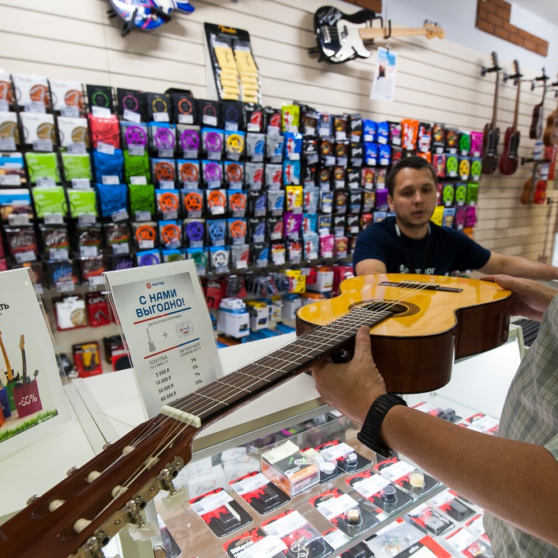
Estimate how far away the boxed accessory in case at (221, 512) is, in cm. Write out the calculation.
Endpoints: (205, 494), (237, 530)
True size ≈ 14.9 cm
Size in the image = √((237 − 205)² + (530 − 494)²) = 48 px
Focal length ≈ 430 px
Distance from the camera = focal length × true size / size in the image = 430 × 14.9 / 48 = 133.5 cm
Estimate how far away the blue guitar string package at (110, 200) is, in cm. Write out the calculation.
Endpoints: (115, 184), (115, 221)
True size ≈ 21.6 cm
Size in the image = 221 − 184 = 37 px
Distance from the camera = focal length × true size / size in the image = 430 × 21.6 / 37 = 251.0 cm
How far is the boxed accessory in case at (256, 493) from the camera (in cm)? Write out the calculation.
Endpoints: (242, 477), (277, 509)
True size ≈ 15.2 cm
Size in the image = √((277 − 242)² + (509 − 477)²) = 47 px
Distance from the camera = focal length × true size / size in the image = 430 × 15.2 / 47 = 139.1 cm
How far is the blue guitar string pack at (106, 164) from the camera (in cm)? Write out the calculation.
Endpoints: (115, 149), (115, 184)
True size ≈ 20.1 cm
Size in the image = 184 − 149 = 35 px
Distance from the camera = focal length × true size / size in the image = 430 × 20.1 / 35 = 246.9 cm
